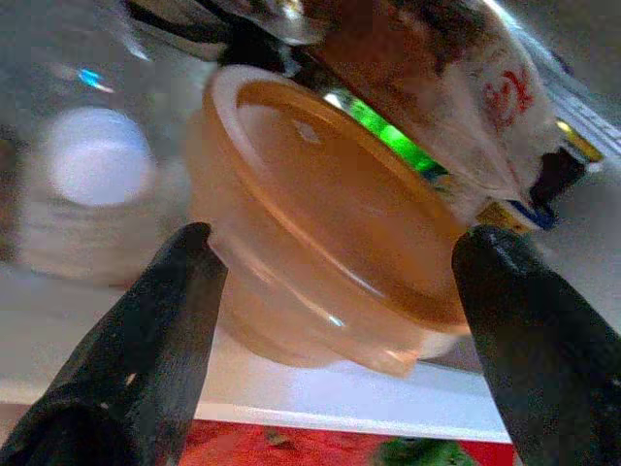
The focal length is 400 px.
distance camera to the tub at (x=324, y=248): 94 mm
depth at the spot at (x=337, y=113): 188 mm
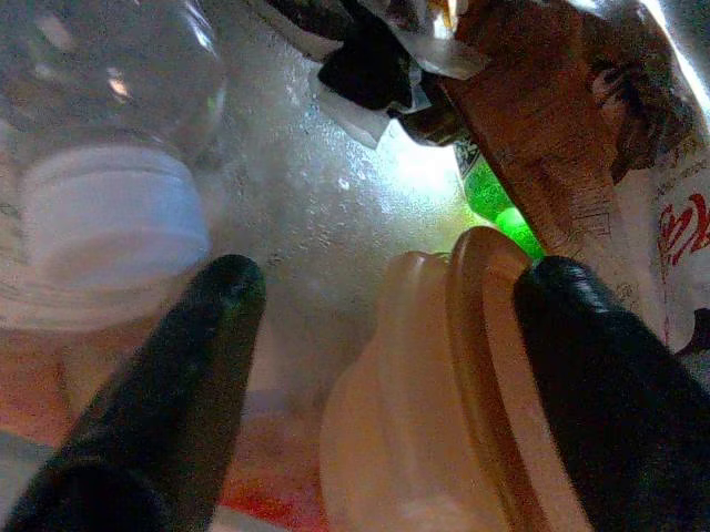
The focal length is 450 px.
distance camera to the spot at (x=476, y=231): 125 mm
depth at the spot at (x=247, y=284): 85 mm
